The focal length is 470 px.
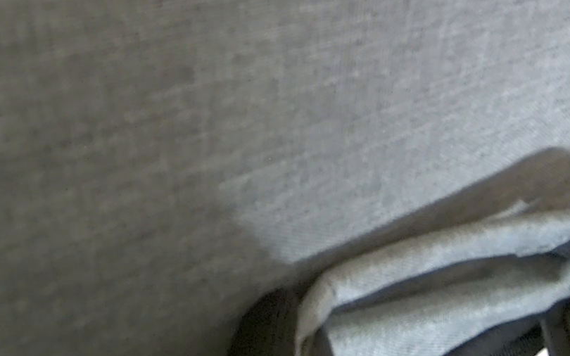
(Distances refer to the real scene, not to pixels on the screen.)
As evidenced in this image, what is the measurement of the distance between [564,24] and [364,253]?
0.202 ft

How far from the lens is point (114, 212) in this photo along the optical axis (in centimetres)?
7.3

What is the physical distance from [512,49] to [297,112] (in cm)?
4.7

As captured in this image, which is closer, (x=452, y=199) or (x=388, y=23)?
(x=388, y=23)

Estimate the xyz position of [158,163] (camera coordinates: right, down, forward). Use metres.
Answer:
(-0.019, -0.003, 0.071)

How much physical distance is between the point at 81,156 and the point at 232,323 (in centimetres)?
4.6

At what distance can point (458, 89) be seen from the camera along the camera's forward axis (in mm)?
91

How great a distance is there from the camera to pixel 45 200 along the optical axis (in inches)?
2.63

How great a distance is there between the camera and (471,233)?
117 mm

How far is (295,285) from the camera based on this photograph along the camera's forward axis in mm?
102

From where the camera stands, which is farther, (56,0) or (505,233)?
(505,233)

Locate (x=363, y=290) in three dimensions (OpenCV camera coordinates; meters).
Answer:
(0.017, 0.021, 0.106)

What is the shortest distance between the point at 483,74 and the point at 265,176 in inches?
1.85

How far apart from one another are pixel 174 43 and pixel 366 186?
0.162 feet

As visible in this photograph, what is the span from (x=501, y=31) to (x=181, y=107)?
0.061 meters

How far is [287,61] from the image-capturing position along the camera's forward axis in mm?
70

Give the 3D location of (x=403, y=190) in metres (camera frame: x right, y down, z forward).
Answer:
(0.025, 0.002, 0.101)

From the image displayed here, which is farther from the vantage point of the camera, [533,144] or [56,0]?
[533,144]

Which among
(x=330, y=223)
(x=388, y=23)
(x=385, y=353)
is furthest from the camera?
(x=385, y=353)

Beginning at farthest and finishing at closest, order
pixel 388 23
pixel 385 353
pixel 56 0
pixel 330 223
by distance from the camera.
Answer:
pixel 385 353 → pixel 330 223 → pixel 388 23 → pixel 56 0

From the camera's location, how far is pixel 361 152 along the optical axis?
8.9 cm

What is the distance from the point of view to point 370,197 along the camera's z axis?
9.8cm

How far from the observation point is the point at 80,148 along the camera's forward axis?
0.065 meters
